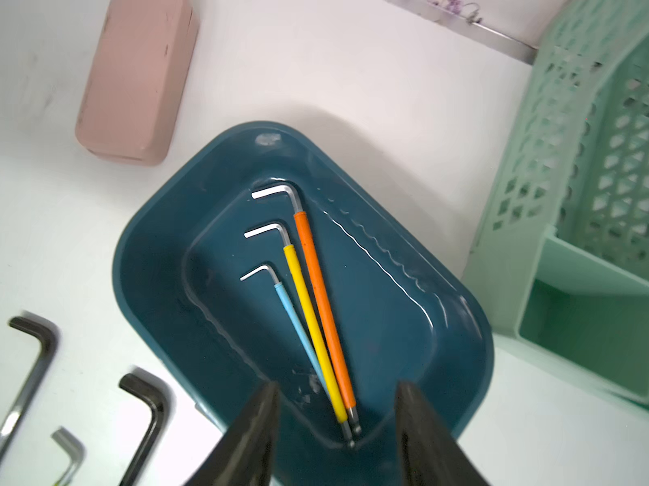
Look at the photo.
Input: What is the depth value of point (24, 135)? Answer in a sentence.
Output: Point (24, 135) sits about 263 millimetres away.
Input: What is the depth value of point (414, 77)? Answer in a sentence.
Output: Point (414, 77) sits about 283 millimetres away.
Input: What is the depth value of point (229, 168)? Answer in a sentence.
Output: Point (229, 168) sits about 226 millimetres away.
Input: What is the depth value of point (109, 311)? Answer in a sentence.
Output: Point (109, 311) sits about 239 millimetres away.
